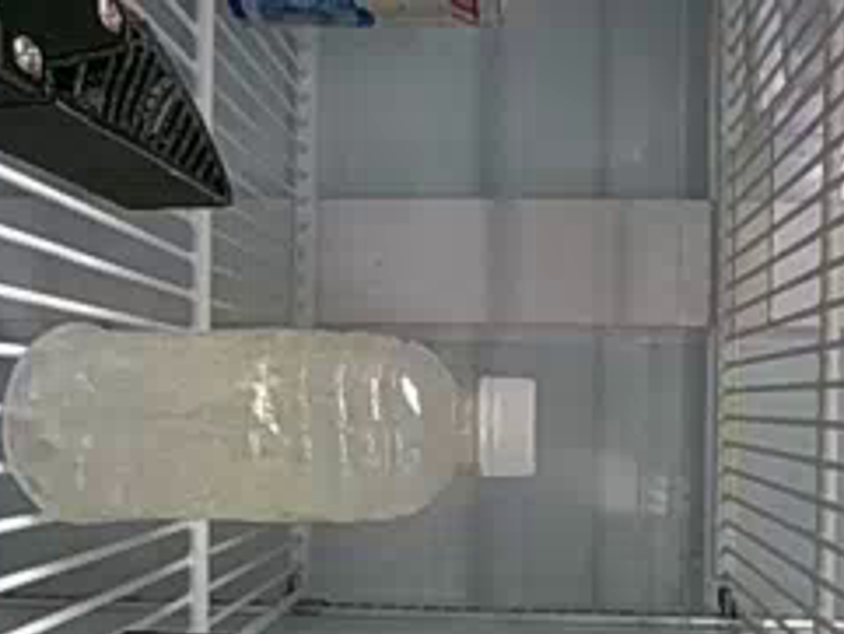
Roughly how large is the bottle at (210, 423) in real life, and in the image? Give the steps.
Real size ≈ 15.1 cm
Endpoints: (5, 423), (534, 423)
Size in pixels = 534 − 5 = 529 px
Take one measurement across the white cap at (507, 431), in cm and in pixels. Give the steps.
Real size ≈ 2.8 cm
Endpoints: (507, 380), (507, 474)
Size in pixels = 474 − 380 = 94 px
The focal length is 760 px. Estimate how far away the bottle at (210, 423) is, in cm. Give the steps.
Distance from the camera = focal length × real size / size in pixels = 760 × 15.1 / 529 = 21.7 cm
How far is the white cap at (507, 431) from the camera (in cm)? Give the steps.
Distance from the camera = focal length × real size / size in pixels = 760 × 2.8 / 94 = 22.6 cm
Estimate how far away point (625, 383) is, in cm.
52.4
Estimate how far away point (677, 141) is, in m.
0.52
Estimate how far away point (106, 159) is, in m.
0.14
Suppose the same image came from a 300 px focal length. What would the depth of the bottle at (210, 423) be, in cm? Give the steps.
Distance from the camera = focal length × real size / size in pixels = 300 × 15.1 / 529 = 8.6 cm
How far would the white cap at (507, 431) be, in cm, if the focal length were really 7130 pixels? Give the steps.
Distance from the camera = focal length × real size / size in pixels = 7130 × 2.8 / 94 = 212.4 cm
